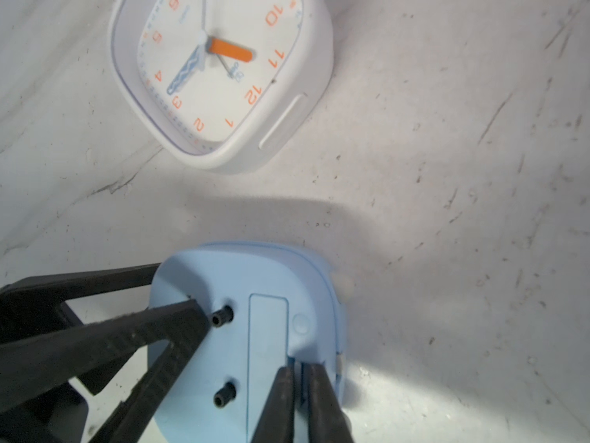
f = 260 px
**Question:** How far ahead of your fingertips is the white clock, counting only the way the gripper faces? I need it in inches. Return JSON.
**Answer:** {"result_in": 2.9}

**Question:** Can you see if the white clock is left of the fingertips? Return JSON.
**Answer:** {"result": true}

